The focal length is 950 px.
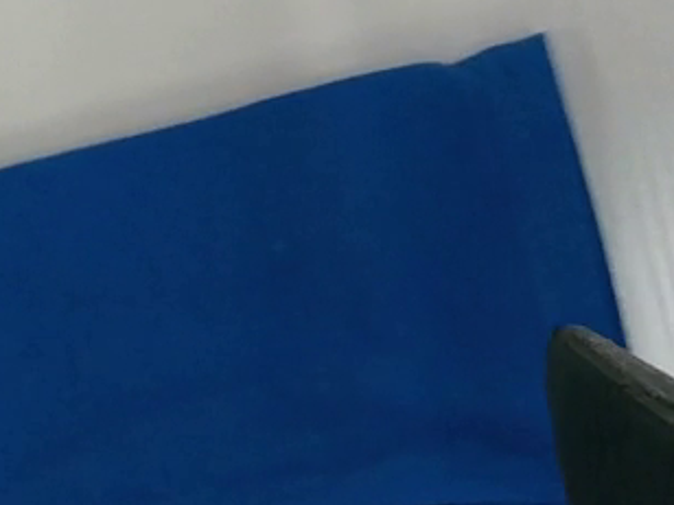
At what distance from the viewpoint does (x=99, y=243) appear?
280mm

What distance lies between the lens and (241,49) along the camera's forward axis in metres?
0.273

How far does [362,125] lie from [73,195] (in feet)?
0.294

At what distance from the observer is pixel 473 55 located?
26.2 cm

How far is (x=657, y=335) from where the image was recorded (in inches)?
10.03

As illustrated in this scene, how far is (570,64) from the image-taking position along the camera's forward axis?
0.258 meters

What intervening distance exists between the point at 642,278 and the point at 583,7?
0.245 feet

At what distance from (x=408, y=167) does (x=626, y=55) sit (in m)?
0.065

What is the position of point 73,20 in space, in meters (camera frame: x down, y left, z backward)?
(-0.071, 0.080, -0.281)

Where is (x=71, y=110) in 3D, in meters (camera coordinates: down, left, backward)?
(-0.043, 0.081, -0.281)

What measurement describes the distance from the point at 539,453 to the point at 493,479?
14mm

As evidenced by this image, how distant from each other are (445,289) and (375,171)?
3.8cm

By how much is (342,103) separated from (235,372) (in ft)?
0.272

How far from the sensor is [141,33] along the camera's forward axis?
0.912 feet

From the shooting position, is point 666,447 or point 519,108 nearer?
point 666,447

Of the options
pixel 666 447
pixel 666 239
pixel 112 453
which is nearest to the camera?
pixel 666 447

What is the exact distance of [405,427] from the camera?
0.266 m

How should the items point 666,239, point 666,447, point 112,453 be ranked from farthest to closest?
1. point 112,453
2. point 666,239
3. point 666,447

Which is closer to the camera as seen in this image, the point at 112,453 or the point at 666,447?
the point at 666,447

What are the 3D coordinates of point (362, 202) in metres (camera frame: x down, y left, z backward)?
(-0.014, -0.007, -0.267)

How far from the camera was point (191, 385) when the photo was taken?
275 mm

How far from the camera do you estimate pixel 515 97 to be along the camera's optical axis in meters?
0.260
